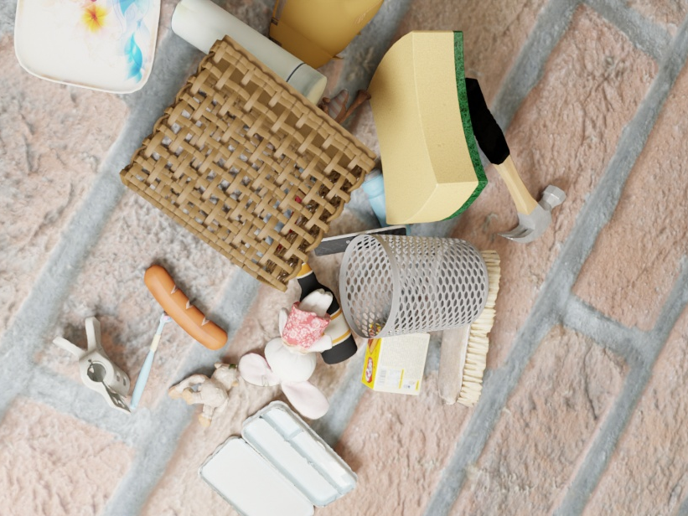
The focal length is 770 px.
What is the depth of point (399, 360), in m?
1.228
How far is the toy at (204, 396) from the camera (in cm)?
118.1
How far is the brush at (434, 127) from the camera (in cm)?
111.7
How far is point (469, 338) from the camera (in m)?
1.249
